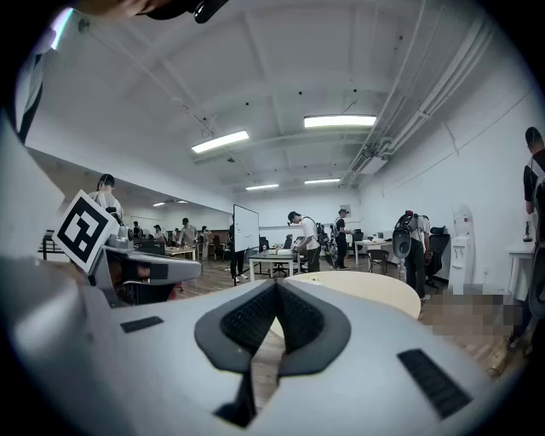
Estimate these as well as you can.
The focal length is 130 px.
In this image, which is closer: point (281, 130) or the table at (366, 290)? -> The table at (366, 290).
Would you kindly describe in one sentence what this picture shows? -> A wide-angle view past a gripper shows a large white room with several people standing around, some wearing backpacks, along with tables, chairs and a whiteboard.
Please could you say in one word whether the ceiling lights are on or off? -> On
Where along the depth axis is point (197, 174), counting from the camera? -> 3.74 metres.
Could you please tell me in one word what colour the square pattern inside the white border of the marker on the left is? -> Black
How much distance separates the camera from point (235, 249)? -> 2.25 metres.
